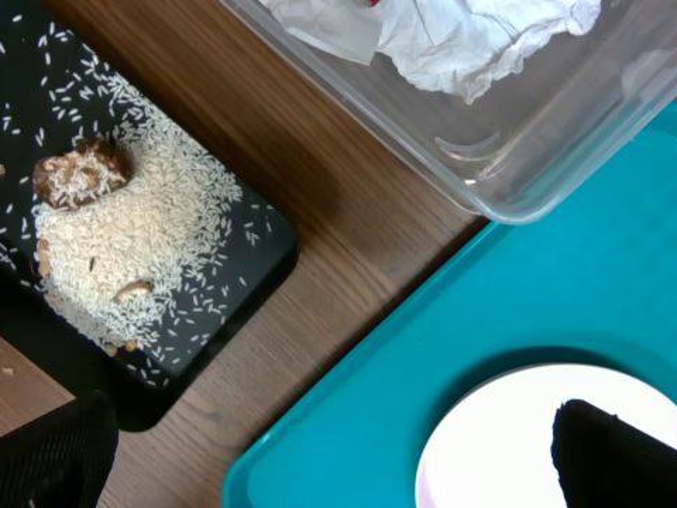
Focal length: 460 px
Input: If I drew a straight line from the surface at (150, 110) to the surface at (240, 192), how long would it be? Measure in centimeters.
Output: 8 centimeters
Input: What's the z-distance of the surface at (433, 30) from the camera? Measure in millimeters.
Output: 266 millimeters
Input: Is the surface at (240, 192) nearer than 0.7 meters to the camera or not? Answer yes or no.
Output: yes
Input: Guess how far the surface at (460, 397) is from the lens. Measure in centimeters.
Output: 32 centimeters
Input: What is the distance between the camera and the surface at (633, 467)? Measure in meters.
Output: 0.07 meters
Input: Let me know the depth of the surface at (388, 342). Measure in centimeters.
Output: 32 centimeters
